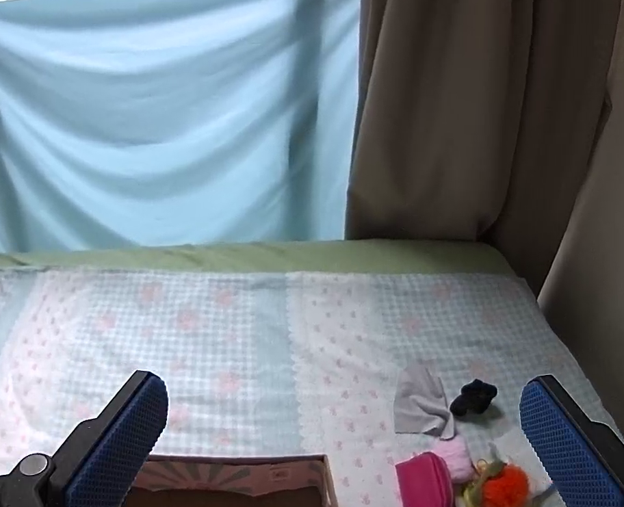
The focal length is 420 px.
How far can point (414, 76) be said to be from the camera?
77.7 centimetres

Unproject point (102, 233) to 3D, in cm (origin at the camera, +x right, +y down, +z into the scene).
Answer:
(-63.4, -6.0, 116.0)

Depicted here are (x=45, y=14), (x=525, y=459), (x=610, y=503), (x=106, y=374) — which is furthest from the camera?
(x=45, y=14)

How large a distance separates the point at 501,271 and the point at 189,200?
2.752ft

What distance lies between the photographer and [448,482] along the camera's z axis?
0.480 meters

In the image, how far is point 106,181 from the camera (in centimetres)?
106.7

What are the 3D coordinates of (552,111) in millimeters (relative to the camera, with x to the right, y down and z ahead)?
(534, -325, 798)

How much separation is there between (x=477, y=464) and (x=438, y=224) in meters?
0.595

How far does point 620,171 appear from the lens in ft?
2.381

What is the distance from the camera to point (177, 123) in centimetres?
100.2

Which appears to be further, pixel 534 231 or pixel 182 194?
pixel 182 194

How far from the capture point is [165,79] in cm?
93.4

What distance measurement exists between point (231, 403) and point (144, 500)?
21.7 centimetres

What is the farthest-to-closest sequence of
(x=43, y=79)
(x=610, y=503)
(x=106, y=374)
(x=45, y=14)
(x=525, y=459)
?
(x=43, y=79), (x=45, y=14), (x=106, y=374), (x=525, y=459), (x=610, y=503)

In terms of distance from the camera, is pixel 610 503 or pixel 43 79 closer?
pixel 610 503

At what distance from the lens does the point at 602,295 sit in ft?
2.625

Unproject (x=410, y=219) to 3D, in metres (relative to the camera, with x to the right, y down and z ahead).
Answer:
(0.235, -0.081, 0.984)

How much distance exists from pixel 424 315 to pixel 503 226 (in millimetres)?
370

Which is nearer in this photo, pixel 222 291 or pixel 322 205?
pixel 222 291

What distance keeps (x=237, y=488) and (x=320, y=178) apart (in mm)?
831

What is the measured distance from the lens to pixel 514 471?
1.545 ft

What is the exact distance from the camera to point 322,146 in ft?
3.568

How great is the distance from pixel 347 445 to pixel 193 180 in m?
0.798
